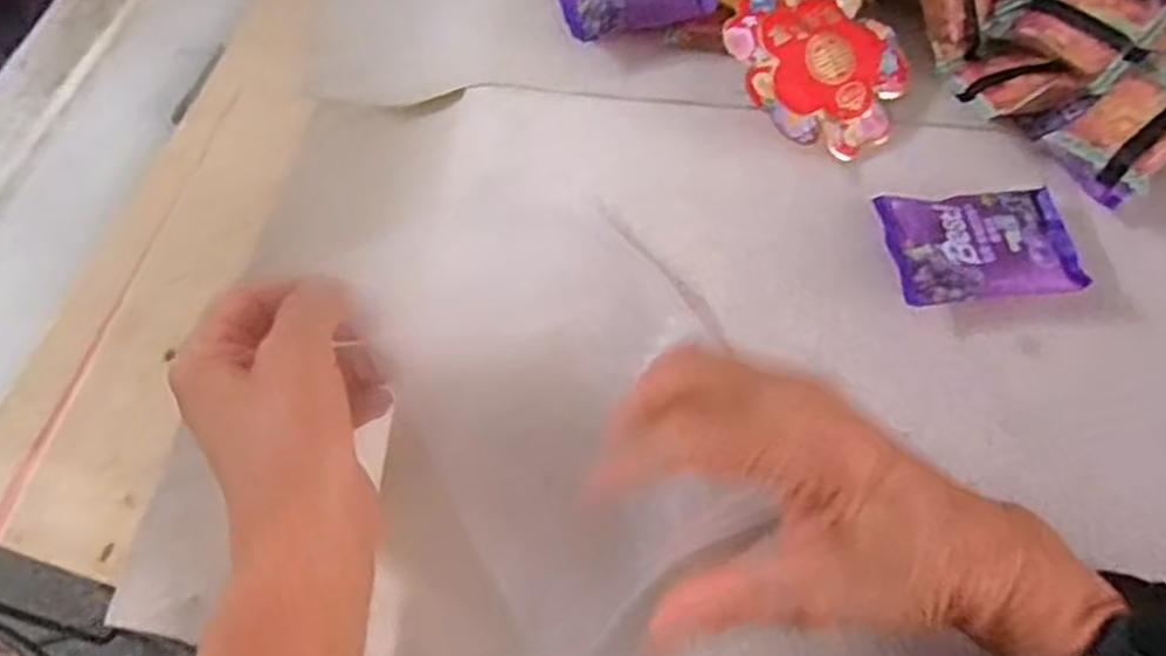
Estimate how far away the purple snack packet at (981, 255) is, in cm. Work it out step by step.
Opposite edges: (888, 252), (1075, 240)
Physical size ~ 8.7 cm
Size in the image = sqrt((1075 - 888)**2 + (252 - 240)**2) = 187 px
Focal length ~ 900 px
Depth = focal length * physical size / size in the image = 900 * 8.7 / 187 = 41.9 cm
